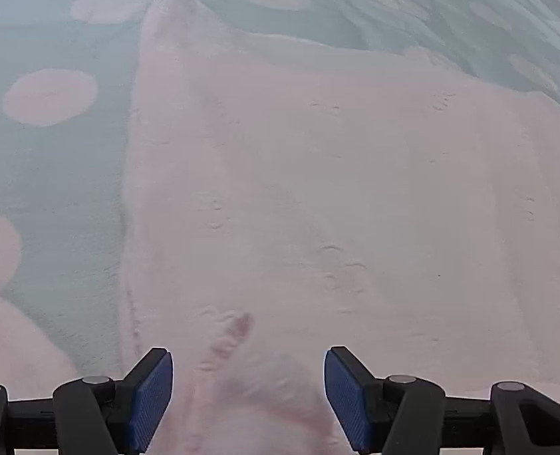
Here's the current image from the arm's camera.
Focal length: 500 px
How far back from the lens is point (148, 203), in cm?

Along the camera's viewing axis, point (148, 203) is 26.7 cm out.

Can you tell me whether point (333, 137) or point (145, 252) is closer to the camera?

In this photo, of point (333, 137) and point (145, 252), the one closer to the camera is point (145, 252).

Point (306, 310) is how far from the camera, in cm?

Along the camera's viewing axis, point (306, 310) is 23.7 cm out.

